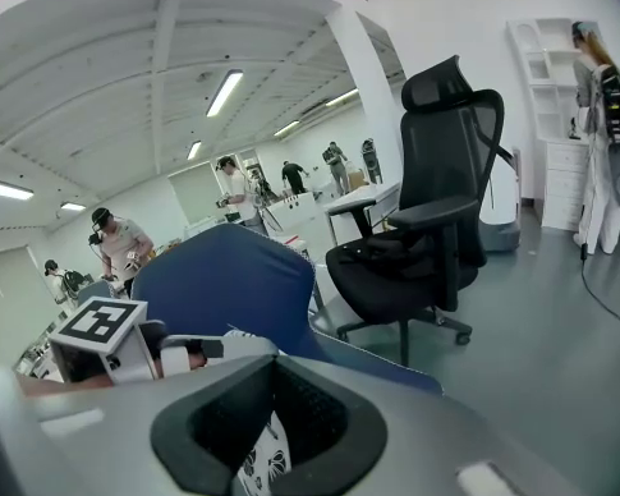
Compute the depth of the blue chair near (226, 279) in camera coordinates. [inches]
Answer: It's about 14.6 in away.
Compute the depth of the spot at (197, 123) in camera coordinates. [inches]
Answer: It's about 116.4 in away.
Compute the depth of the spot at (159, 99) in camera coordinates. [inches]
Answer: It's about 63.7 in away.
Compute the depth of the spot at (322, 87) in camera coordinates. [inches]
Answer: It's about 138.9 in away.
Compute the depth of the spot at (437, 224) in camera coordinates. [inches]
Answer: It's about 14.1 in away.
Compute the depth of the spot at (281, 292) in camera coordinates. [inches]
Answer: It's about 17.5 in away.
